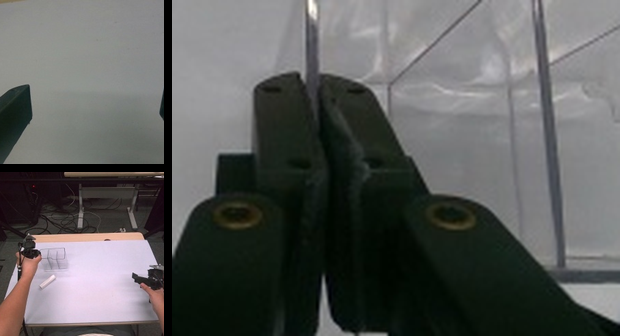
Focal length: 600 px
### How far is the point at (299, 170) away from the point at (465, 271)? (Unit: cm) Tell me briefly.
Estimated: 2.8 cm.

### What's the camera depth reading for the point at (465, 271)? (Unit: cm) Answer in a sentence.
It's 7.0 cm away.

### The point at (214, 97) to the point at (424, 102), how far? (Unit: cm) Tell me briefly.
About 7.5 cm, straight-line.

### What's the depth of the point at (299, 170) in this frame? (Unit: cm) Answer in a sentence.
It's roughly 8.4 cm from the lens.

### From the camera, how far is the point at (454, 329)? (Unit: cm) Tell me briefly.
6.6 cm from the camera.

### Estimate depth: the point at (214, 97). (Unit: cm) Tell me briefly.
Approximately 20.0 cm.

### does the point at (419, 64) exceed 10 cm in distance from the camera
Yes

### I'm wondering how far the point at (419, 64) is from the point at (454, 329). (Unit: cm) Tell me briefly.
approx 15.2 cm

